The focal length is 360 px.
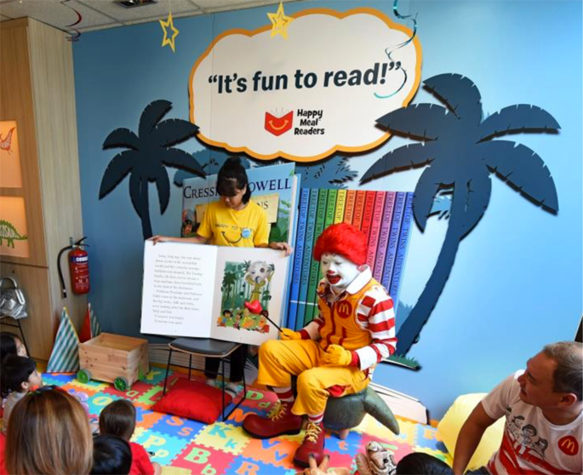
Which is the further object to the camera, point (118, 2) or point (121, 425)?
point (118, 2)

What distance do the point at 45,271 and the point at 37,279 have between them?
0.38 feet

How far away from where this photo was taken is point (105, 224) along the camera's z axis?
3025 mm

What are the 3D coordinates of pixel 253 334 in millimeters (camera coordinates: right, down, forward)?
(-255, 643, 2402)

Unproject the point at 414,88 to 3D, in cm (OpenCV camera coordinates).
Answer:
(72, -88, 213)

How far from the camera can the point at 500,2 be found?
194 centimetres

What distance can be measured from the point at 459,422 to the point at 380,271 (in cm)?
95

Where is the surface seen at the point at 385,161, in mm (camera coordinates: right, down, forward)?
(589, -475, 2250)

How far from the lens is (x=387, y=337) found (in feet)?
6.45

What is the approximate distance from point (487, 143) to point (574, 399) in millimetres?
1416

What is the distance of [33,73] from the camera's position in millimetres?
2639

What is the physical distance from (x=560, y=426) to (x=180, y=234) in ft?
8.06

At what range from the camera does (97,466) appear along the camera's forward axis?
113 cm

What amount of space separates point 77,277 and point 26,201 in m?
0.70

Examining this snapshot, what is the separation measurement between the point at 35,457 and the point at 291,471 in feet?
4.23

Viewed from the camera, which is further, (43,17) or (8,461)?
(43,17)

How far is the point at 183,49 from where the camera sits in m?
2.57

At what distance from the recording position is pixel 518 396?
1.35 m

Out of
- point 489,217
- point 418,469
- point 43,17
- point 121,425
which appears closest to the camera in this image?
point 418,469

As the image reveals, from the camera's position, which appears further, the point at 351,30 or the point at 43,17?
the point at 43,17

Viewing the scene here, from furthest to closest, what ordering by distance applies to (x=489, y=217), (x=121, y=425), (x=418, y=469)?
(x=489, y=217) → (x=121, y=425) → (x=418, y=469)

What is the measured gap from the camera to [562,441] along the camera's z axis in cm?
121

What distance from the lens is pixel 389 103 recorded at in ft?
7.19
